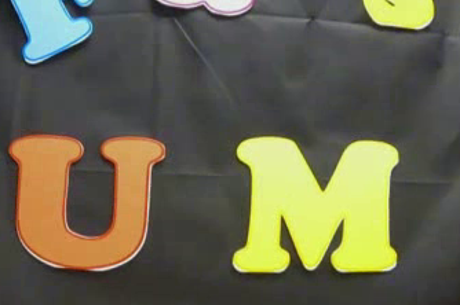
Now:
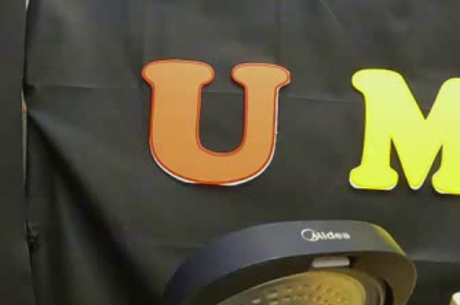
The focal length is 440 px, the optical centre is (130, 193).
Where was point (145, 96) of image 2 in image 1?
[12, 175]
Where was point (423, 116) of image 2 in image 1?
[320, 187]
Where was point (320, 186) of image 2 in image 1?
[200, 269]
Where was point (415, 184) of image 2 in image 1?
[310, 264]
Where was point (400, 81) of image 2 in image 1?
[293, 149]
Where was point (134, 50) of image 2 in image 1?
[3, 123]
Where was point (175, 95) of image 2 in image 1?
[42, 174]
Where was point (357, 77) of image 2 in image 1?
[243, 148]
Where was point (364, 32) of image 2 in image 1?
[253, 94]
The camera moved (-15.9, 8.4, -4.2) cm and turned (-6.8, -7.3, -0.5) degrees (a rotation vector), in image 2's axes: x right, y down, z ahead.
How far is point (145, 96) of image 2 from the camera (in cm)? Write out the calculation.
Match in image 1: (12, 175)
Lens distortion: too large to triangulate
Estimated depth ≈ 92.7 cm
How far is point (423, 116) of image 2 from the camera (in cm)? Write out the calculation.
Match in image 1: (320, 187)
Lens distortion: too large to triangulate
Estimated depth ≈ 76.5 cm
